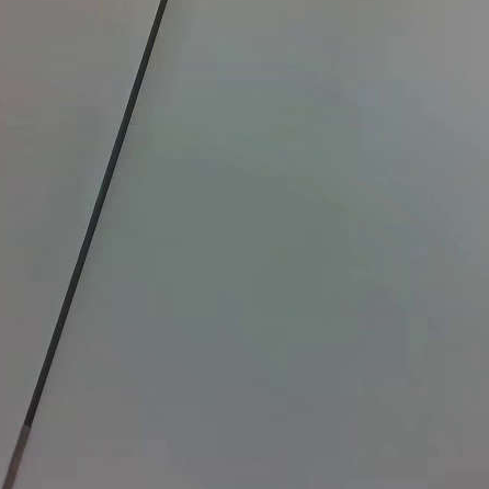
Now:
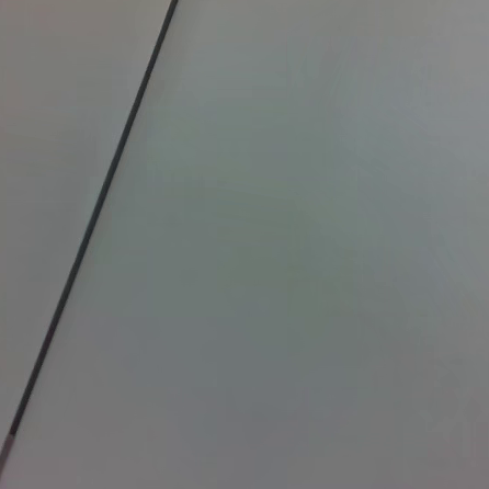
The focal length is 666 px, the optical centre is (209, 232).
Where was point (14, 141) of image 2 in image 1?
[18, 115]
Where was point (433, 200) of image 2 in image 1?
[470, 161]
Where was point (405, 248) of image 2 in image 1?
[441, 214]
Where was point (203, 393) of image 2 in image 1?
[231, 376]
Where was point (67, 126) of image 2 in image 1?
[74, 97]
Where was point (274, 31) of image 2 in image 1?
out of view
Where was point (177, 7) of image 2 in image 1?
out of view
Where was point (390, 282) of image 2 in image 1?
[427, 251]
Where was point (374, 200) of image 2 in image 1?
[407, 164]
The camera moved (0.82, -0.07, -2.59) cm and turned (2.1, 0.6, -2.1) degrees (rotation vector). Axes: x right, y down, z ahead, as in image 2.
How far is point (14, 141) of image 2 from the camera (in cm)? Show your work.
Same point in image 1: (18, 115)
Lens distortion: small
Corrected for the turn = (18, 115) rotated by (-2.1, -0.6, 2.1) degrees = (16, 133)
Disparity in y = 133 - 141 = -8 px, too small to triangulate
Depth by eye ≈ 35.9 cm
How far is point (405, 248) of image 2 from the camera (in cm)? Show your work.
Same point in image 1: (441, 214)
Lens distortion: small
Corrected for the turn = (441, 214) rotated by (-2.1, -0.6, 2.1) degrees = (433, 247)
Disparity in x = 433 - 405 = 28 px
Pixels from centre = 433 - 209 = 224 px
Depth = (focal length × move right - pixels from centre × move ahead) / disparity = (666 × 0.82 - 224 × (-2.59)) / 28 = (546.12 - (-580.16)) / 28 = 1126.28 / 28 = 40.2 cm
